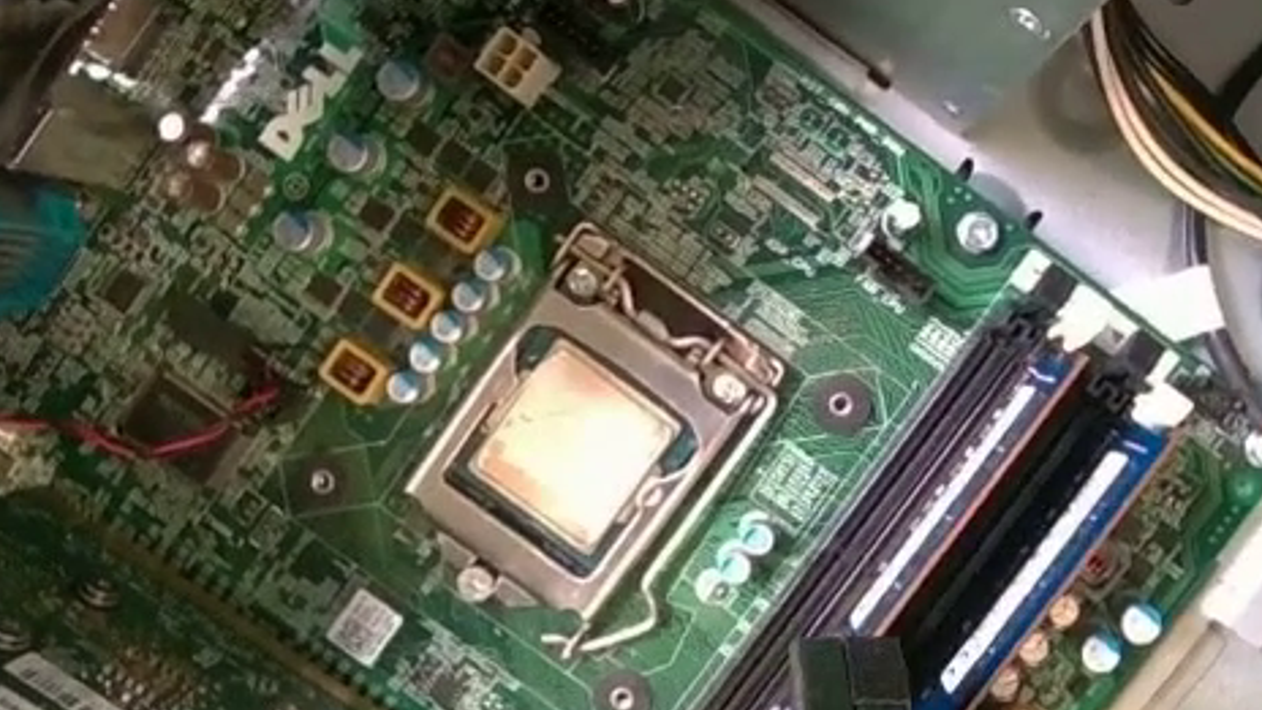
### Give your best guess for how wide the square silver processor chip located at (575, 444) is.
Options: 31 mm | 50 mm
31 mm

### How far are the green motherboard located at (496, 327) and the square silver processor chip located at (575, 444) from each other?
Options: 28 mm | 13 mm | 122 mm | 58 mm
28 mm

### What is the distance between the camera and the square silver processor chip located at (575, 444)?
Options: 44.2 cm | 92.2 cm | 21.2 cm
21.2 cm

